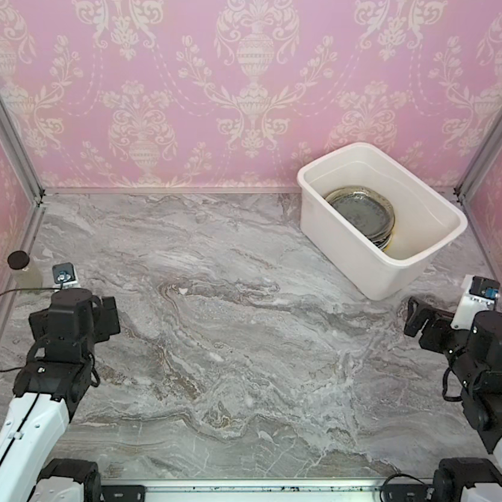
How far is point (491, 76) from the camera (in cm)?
100.3
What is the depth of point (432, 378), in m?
0.905
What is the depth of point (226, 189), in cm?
127.3
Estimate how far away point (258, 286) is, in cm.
104.5
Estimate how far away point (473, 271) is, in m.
1.077
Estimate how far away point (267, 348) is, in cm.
94.7
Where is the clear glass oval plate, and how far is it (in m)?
(374, 215), 1.115 m
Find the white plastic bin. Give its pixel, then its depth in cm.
(424, 218), 101.1 cm
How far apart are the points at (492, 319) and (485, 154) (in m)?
0.681
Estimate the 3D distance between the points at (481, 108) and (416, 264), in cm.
47.2
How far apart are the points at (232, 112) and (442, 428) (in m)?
0.806
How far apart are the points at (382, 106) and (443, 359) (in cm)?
58.8
